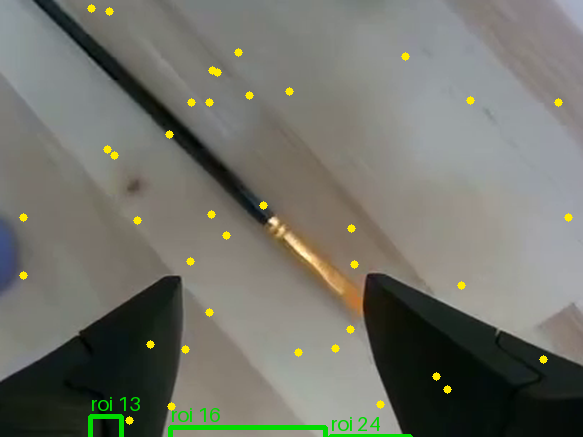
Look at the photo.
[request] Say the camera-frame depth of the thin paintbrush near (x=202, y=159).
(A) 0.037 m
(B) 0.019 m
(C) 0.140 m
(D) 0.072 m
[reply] (C) 0.140 m
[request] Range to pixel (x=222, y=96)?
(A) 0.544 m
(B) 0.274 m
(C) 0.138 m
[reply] (C) 0.138 m
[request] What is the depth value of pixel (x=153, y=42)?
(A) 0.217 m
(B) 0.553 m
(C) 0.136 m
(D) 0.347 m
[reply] (C) 0.136 m
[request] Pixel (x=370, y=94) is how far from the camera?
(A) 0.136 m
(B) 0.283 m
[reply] (A) 0.136 m
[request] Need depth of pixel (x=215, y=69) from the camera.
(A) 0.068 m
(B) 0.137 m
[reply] (B) 0.137 m
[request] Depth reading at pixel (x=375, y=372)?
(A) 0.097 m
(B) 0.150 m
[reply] (B) 0.150 m
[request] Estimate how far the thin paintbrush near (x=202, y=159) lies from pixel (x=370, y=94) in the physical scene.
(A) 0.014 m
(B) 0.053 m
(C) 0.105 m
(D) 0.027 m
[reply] (B) 0.053 m
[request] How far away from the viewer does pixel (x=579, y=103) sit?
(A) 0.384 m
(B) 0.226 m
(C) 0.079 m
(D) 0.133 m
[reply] (D) 0.133 m
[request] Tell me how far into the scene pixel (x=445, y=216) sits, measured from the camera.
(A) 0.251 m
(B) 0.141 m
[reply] (B) 0.141 m
